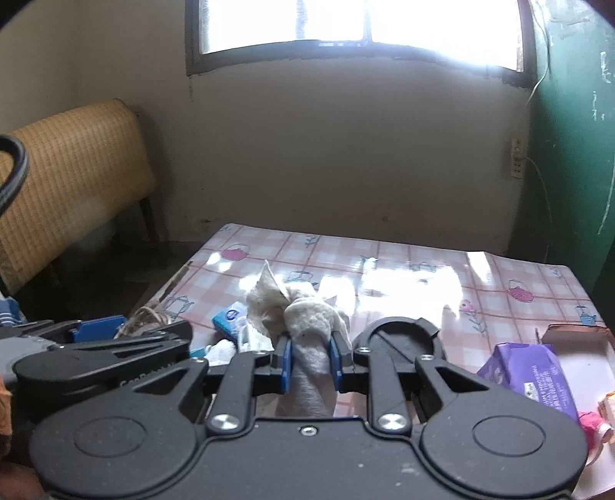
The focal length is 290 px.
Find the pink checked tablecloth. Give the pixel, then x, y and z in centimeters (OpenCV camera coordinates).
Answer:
(404, 262), at (16.9, -1.6, 50.0)

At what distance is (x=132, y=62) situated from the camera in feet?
2.64

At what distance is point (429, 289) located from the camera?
1.433ft

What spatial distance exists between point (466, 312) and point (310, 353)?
14.25 inches

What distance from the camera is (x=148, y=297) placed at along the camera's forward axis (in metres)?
1.05

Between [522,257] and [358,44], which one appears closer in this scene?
[358,44]

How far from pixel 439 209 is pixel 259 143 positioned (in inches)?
28.79

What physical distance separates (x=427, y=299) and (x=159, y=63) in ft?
4.12

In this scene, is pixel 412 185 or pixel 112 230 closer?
pixel 412 185

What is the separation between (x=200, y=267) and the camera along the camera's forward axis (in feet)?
1.65

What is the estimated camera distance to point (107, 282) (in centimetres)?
110.1

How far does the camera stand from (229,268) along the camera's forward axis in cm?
49.9

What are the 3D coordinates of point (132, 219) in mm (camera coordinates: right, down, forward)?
(-863, -251, 1187)

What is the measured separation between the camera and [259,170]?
41.07 inches

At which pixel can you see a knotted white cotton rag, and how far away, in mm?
(304, 319), 126 mm

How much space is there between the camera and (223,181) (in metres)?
1.09

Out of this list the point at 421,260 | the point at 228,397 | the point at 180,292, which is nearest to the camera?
the point at 228,397

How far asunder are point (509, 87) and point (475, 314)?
94.4 centimetres

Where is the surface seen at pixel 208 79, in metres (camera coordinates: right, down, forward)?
(-0.384, -0.726, 0.857)
